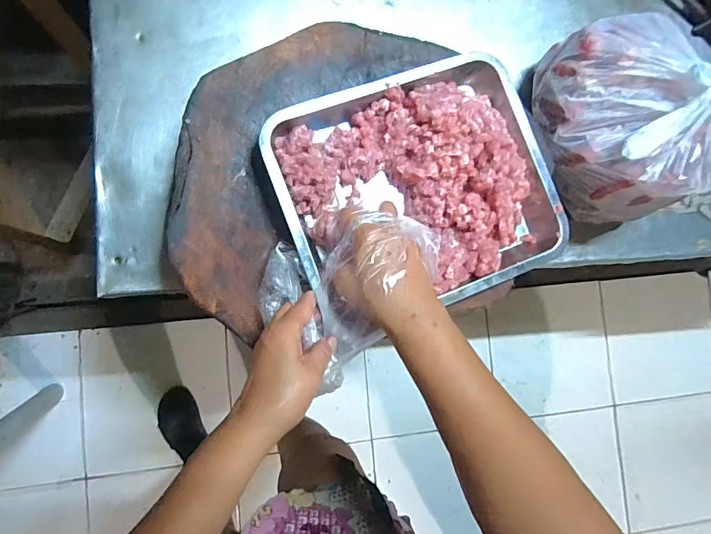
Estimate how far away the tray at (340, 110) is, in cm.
46.4
